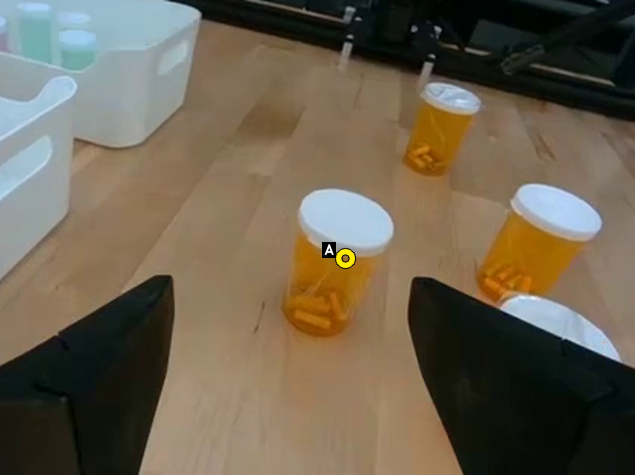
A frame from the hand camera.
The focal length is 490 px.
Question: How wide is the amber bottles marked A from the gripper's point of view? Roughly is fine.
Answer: 0.04 meters

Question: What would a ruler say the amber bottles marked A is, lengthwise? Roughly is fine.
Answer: 0.08 meters

